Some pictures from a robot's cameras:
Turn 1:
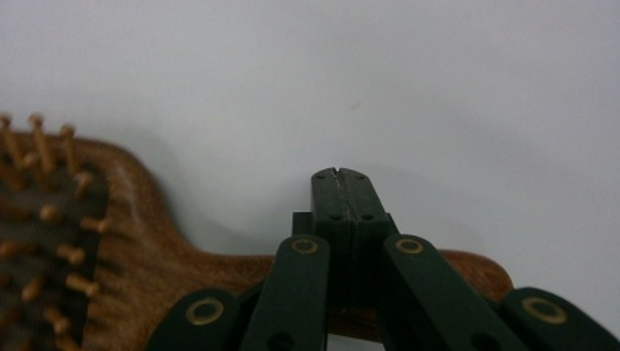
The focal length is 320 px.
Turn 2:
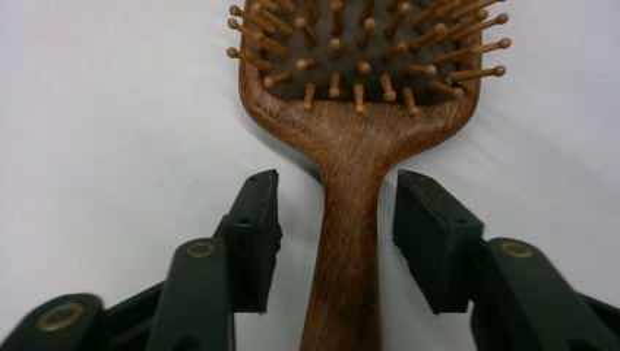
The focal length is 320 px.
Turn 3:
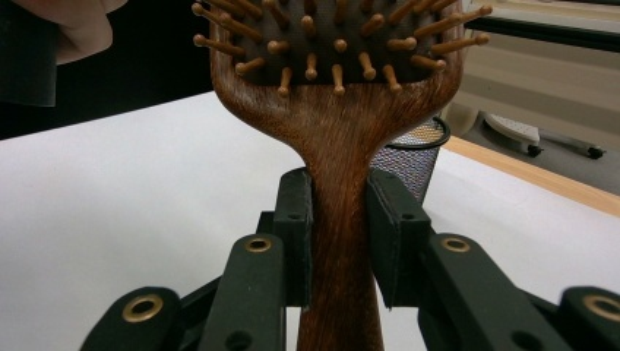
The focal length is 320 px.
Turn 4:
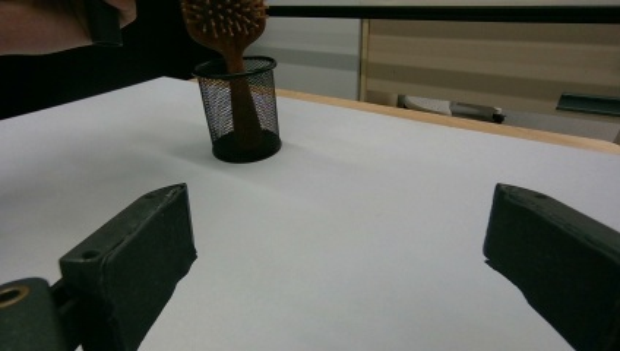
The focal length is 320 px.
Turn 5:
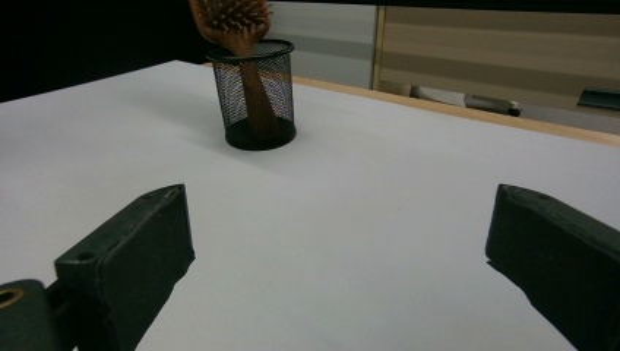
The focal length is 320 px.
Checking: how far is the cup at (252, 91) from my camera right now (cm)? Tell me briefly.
Close to 31.4 centimetres.

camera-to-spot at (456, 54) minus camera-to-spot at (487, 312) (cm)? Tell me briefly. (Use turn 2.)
2.2 centimetres farther.

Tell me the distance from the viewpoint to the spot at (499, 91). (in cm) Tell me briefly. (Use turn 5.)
The depth is 129.2 centimetres.

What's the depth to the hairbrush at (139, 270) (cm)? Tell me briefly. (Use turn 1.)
It's roughly 8.4 centimetres from the lens.

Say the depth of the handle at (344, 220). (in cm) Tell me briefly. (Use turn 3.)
I'd say 9.2 centimetres.

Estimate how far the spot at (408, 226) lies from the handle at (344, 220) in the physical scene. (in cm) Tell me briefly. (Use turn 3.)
Roughly 2.3 centimetres in a straight line.

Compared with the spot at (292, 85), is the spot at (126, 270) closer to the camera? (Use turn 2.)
No.

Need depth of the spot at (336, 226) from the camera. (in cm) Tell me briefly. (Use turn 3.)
Depth: 9.1 centimetres.

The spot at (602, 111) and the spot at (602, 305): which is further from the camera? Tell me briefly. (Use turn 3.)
That's the spot at (602, 111).

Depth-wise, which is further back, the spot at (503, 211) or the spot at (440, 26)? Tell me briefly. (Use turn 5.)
The spot at (440, 26) is deeper.

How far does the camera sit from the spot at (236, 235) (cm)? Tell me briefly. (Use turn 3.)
That's 29.6 centimetres.

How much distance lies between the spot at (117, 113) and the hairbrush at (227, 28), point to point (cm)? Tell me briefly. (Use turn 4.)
About 30.0 centimetres.

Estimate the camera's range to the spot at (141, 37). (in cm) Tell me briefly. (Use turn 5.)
100.9 centimetres from the camera.

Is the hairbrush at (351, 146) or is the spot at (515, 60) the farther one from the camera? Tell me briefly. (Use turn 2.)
The spot at (515, 60), by depth.

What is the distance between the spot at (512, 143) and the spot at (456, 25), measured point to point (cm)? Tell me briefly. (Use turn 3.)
That's roughly 203.0 centimetres.

